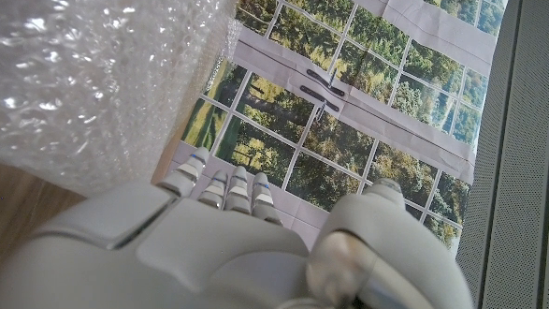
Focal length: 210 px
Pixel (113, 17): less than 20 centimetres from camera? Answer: Yes.
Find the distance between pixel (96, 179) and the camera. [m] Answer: Close to 0.145 metres.
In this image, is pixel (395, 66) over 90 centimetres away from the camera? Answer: No.
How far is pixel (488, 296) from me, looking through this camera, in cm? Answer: Approximately 101.5 centimetres.
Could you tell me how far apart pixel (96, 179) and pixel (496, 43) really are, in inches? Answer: 42.4 inches
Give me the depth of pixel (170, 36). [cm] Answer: About 16.2 centimetres from the camera.
